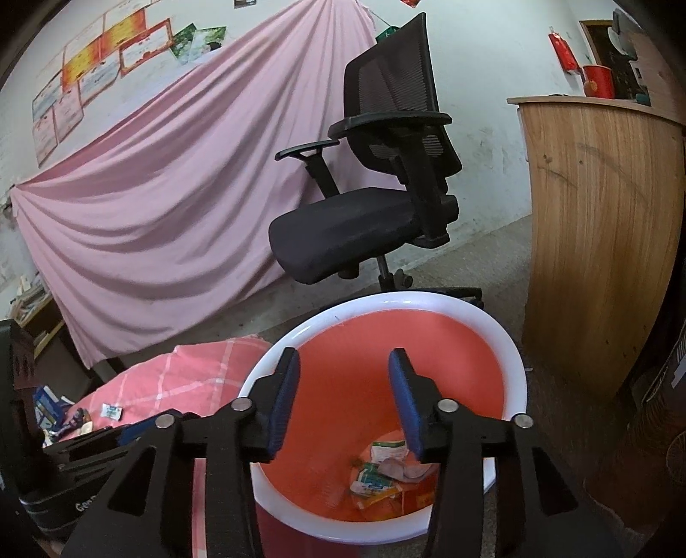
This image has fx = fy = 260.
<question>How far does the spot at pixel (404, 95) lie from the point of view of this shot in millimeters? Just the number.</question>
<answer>529</answer>
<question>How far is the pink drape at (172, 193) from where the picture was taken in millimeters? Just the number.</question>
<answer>812</answer>
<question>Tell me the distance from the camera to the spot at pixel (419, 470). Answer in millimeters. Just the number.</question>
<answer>337</answer>
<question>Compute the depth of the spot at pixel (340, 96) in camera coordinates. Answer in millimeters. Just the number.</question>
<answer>820</answer>
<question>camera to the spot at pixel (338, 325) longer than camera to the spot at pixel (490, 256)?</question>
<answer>No</answer>
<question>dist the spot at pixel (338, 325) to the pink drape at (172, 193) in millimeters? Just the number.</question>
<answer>898</answer>
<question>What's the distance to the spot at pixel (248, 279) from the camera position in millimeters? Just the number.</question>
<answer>1000</answer>
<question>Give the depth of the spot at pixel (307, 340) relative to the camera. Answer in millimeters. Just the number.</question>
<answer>322</answer>
